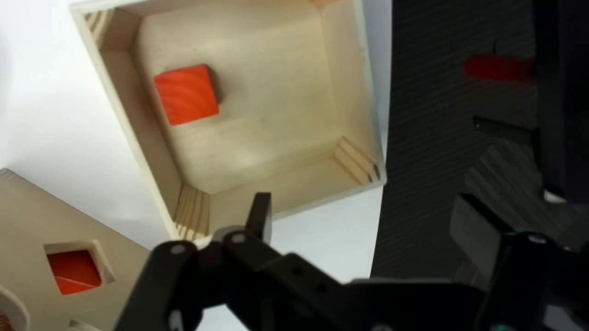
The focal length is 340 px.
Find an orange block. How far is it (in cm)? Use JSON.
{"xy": [182, 84], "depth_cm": 19.6}
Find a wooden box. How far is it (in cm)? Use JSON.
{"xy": [287, 144], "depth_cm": 25.1}
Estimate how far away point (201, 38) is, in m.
0.215
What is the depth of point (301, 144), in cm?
25.3
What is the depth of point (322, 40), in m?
0.232
